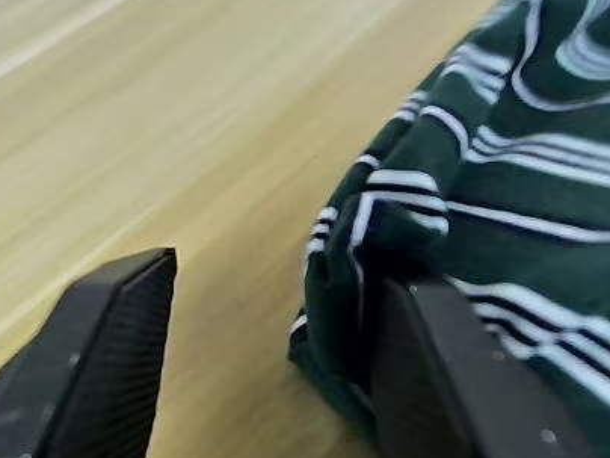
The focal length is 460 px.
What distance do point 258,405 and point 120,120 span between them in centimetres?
11.6

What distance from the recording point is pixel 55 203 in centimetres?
14.4

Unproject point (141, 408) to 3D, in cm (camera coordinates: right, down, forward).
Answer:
(-2.8, 3.0, 7.6)

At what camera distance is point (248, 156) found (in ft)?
0.491

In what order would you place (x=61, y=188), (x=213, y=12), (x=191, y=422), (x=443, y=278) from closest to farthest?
(x=443, y=278) < (x=191, y=422) < (x=61, y=188) < (x=213, y=12)

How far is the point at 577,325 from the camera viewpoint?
87 millimetres

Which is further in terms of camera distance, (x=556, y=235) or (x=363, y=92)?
(x=363, y=92)

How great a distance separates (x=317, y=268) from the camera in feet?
0.286

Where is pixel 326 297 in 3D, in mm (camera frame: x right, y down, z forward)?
(4, 12, 84)

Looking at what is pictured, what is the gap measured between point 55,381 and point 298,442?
60 millimetres

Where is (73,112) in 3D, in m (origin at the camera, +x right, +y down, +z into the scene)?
(-0.090, -0.045, 0.168)

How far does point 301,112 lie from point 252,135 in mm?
19

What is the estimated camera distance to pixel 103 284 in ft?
0.237

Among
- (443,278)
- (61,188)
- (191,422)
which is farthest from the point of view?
(61,188)

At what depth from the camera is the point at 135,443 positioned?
2.91 inches

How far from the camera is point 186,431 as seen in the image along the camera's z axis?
0.339 feet

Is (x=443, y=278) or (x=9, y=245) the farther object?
(x=9, y=245)

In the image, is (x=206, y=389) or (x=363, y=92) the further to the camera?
(x=363, y=92)

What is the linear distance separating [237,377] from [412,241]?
5.5 centimetres

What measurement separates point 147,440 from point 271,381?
3.4 centimetres

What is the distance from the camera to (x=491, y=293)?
9.7 cm

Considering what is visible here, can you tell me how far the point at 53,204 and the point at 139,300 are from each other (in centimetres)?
8.9

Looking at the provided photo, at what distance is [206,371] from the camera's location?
11.0cm
